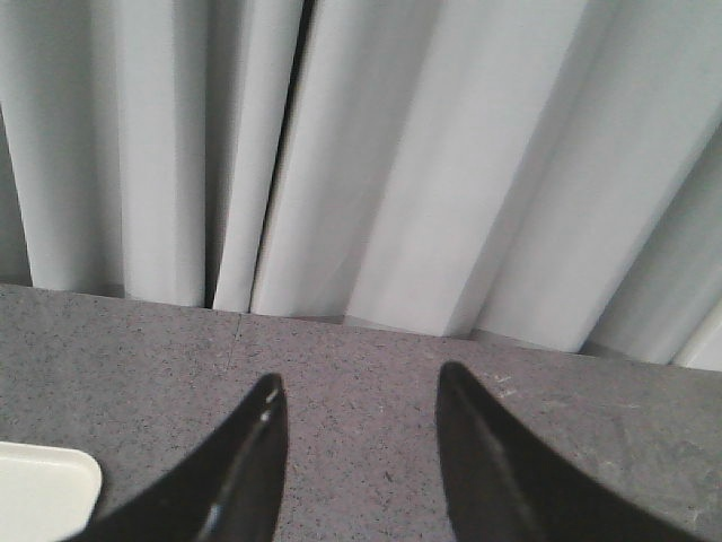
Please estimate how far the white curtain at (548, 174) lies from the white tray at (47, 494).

548 mm

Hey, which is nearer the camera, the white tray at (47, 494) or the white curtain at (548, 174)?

The white tray

